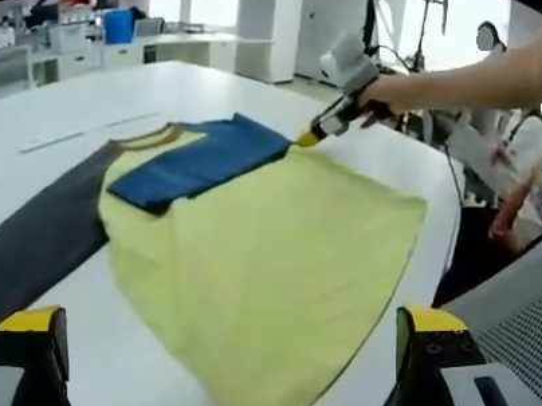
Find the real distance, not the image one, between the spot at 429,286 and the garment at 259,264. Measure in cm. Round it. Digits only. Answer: 19
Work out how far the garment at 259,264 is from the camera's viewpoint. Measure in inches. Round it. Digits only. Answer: 10
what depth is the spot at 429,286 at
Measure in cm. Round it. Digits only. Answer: 26
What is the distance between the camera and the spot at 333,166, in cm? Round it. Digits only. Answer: 43
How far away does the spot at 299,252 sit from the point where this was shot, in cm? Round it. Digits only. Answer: 28
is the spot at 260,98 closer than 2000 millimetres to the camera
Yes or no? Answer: yes
